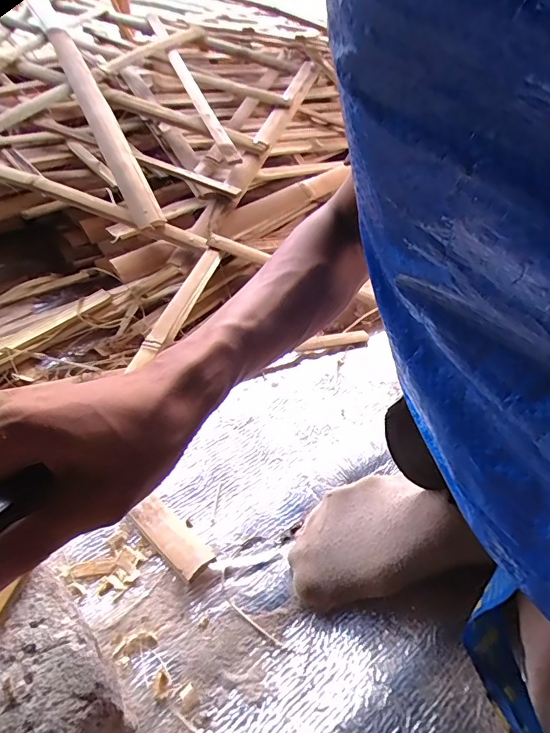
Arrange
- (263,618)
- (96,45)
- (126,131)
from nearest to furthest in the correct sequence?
(263,618), (126,131), (96,45)

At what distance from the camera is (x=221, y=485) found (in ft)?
1.371

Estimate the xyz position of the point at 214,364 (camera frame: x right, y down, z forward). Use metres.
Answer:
(-0.035, -0.001, 0.258)

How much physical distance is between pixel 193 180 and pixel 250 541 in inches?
19.70

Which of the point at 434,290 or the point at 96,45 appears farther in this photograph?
the point at 96,45

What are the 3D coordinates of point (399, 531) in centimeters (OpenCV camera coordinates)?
(9.9, 13.1, 35.5)

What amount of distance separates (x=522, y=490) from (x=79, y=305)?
52.3 centimetres

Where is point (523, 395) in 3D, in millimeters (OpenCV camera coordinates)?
(108, 13, 193)

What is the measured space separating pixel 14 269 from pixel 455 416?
0.730 metres

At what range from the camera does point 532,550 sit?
21.7 centimetres

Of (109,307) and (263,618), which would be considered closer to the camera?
(263,618)

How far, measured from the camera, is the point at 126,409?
8.57 inches

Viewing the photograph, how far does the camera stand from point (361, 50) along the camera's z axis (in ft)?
0.524

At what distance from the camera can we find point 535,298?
15.7 cm

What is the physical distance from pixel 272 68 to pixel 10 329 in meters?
0.726

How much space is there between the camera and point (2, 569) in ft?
0.636

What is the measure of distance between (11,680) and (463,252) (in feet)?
0.969

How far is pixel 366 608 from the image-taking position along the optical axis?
35.1 centimetres

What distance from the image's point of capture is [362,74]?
16.8cm

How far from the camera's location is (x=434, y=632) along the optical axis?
0.333 m

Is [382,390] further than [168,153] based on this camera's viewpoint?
No

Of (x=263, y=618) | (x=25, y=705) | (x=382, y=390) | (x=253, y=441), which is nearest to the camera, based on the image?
(x=25, y=705)

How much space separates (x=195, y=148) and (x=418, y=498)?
23.89 inches
